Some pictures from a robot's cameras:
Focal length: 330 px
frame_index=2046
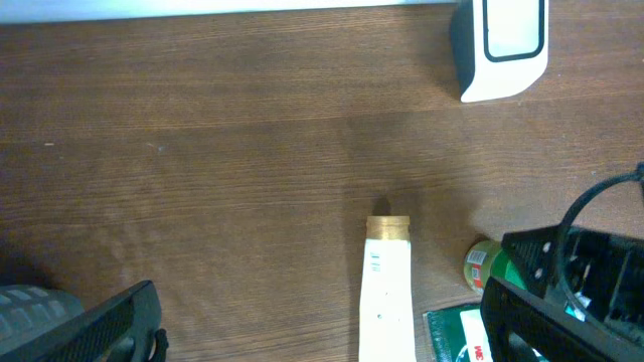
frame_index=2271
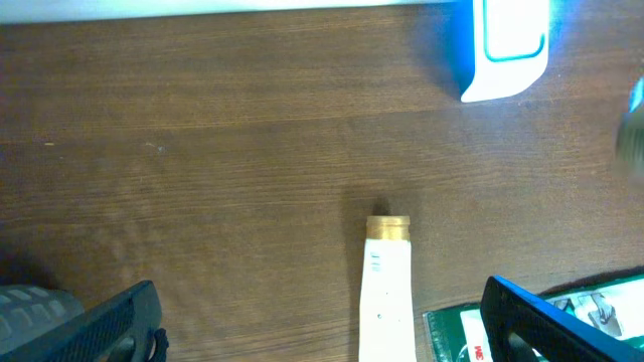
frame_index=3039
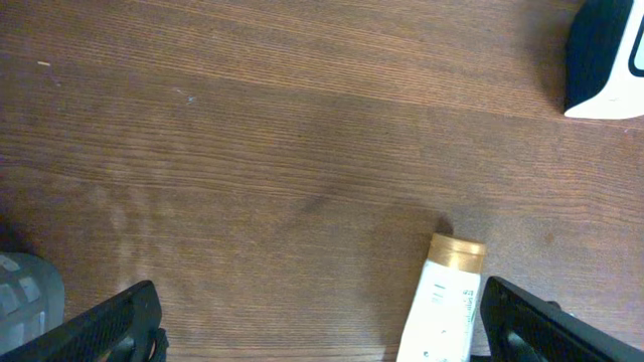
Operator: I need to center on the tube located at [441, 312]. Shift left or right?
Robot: Right.
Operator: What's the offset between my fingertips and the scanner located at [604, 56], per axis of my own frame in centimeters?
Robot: 25.9 centimetres to the right; 4.5 centimetres up; 24.8 centimetres forward.
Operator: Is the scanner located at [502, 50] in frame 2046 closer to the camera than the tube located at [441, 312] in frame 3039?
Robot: No.
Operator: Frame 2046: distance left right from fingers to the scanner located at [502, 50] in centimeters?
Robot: 20.1 centimetres to the right.
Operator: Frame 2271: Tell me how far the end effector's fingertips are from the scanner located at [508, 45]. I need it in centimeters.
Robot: Around 38.7 centimetres.
